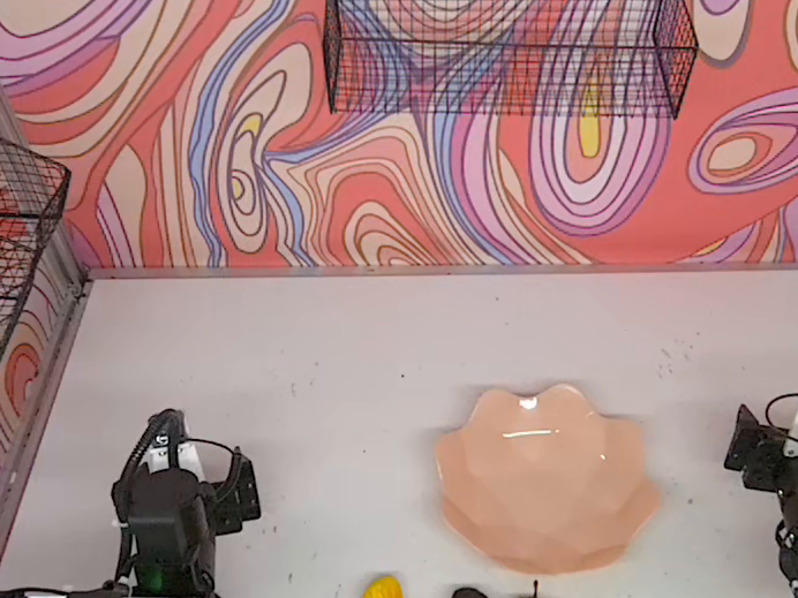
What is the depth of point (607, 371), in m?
1.13
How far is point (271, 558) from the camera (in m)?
0.97
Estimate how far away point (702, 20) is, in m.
1.00
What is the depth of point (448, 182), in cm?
117.8
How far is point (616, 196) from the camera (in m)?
1.20
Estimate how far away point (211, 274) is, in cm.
127.4
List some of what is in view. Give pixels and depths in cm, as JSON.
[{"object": "pink petal fruit bowl", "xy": [551, 482], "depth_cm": 101.0}]
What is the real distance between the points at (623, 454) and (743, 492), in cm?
14.6
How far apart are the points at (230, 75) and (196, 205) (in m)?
0.22
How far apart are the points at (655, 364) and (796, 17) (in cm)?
45.3
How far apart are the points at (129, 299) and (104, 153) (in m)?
0.24
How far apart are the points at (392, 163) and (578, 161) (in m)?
0.25
